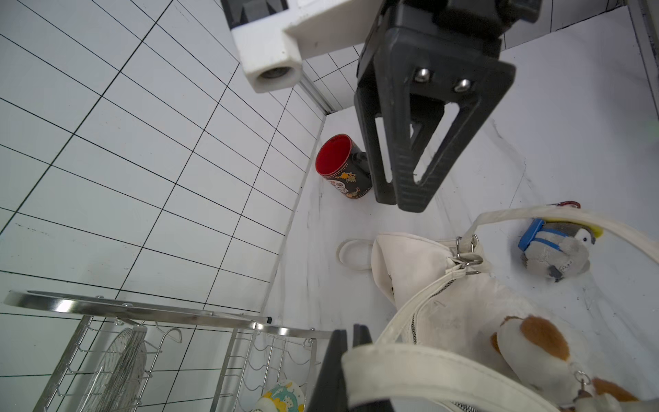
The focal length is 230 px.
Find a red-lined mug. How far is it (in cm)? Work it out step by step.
Position in the image: (339, 148)
Opposite edges: (323, 144), (368, 190)
Span in pixels = √((368 - 323)² + (190 - 144)²) = 64 px
Real span ≈ 14.6 cm
Distance from the camera = focal length × real span / span in pixels = 230 × 14.6 / 64 = 52.5 cm
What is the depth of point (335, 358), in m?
0.069
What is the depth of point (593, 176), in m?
0.322
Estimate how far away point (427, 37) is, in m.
0.085
